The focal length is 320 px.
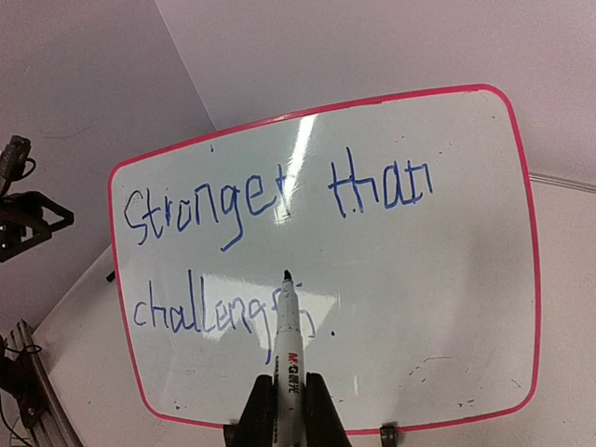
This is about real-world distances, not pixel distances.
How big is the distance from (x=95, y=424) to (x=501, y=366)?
1.737 feet

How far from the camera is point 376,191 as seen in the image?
25.4 cm

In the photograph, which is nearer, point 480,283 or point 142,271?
point 480,283

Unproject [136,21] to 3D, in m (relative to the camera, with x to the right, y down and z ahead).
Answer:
(-0.400, -0.521, 0.649)

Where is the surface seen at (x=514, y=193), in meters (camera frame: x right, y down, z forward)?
(0.186, -0.025, 0.223)

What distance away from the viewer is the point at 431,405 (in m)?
0.24

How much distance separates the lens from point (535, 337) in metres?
0.21

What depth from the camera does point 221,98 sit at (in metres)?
0.82

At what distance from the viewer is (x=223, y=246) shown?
288 mm

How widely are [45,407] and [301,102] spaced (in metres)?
0.80

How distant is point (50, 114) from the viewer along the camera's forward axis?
54.4cm

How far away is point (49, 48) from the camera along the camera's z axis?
0.50 metres

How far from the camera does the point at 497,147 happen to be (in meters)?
0.23

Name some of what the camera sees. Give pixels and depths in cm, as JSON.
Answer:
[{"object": "white marker", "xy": [287, 354], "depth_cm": 9.8}]

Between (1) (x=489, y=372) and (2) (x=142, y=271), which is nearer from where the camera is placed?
(1) (x=489, y=372)

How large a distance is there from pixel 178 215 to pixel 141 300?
0.10m

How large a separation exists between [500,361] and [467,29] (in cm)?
45.5

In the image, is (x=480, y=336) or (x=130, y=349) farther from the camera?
(x=130, y=349)
